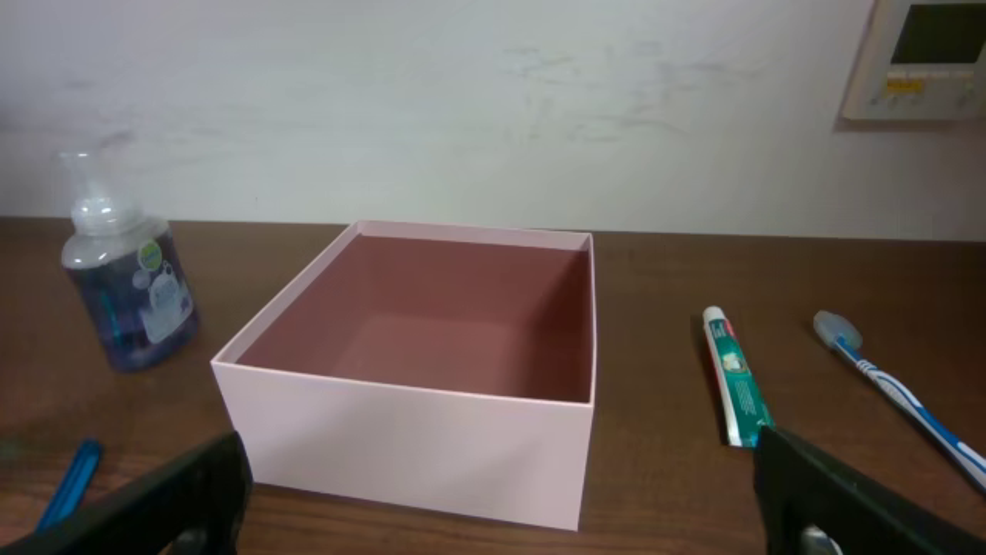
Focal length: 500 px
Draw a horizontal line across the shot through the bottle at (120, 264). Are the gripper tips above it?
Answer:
no
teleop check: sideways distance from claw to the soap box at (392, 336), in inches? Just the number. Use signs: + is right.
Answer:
-3.3
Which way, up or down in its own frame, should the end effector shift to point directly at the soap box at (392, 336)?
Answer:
down
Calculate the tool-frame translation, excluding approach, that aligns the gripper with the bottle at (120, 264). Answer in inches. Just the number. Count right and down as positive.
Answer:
(-10.5, 2.8)
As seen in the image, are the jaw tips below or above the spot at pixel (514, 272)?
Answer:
below
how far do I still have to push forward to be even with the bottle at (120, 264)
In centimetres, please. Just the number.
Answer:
25.5
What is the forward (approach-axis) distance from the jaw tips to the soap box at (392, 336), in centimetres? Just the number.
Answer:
29.4
